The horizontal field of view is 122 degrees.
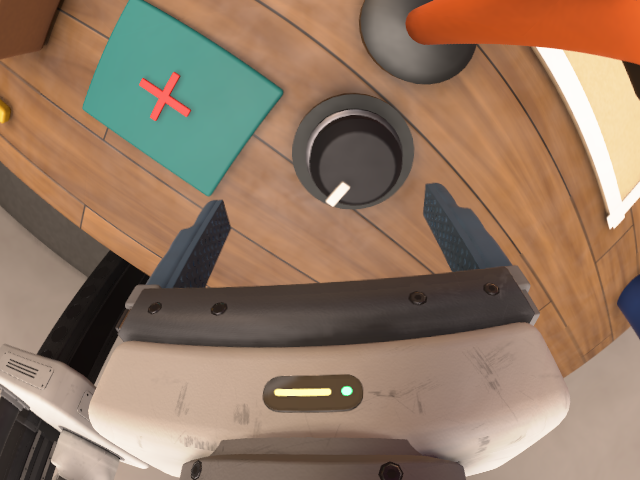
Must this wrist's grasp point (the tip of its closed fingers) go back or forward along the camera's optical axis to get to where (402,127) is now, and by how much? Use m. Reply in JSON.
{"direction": "forward", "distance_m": 0.074}

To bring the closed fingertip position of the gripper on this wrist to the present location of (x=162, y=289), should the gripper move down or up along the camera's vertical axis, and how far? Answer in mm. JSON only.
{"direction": "down", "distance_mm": 34}

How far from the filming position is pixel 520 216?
0.30 metres

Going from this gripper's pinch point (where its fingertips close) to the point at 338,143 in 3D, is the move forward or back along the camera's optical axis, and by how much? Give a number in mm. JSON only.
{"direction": "forward", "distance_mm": 51}

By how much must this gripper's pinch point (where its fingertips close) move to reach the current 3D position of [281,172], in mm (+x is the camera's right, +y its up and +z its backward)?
(-39, 45, -116)

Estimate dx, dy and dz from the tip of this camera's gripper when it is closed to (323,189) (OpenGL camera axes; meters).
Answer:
(0.000, 0.022, -0.077)

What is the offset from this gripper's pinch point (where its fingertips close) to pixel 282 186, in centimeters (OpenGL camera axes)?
(-3.9, 3.3, -12.4)

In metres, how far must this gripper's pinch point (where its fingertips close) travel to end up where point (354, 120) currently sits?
0.09

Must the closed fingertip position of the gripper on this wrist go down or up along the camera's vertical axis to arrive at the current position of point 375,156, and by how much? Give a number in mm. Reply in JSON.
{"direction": "up", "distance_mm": 44}

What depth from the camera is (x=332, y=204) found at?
0.782 ft

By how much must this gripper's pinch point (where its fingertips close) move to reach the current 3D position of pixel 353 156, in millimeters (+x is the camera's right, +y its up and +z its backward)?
(23, 44, -56)

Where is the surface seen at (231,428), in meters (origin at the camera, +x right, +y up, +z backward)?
(-0.016, -0.035, -0.046)

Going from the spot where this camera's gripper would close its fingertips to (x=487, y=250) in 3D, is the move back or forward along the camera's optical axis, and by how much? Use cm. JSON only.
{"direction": "back", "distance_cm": 6.2}

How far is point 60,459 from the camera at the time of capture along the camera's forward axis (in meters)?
0.31

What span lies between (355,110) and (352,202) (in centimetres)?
7.5

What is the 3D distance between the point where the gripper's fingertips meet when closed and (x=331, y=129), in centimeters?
8.4

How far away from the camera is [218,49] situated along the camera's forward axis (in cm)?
20.5

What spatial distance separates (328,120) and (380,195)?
74 mm

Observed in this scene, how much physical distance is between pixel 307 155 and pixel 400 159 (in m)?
0.08

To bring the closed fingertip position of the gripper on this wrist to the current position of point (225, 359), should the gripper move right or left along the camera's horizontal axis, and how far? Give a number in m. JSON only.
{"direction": "left", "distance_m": 0.023}
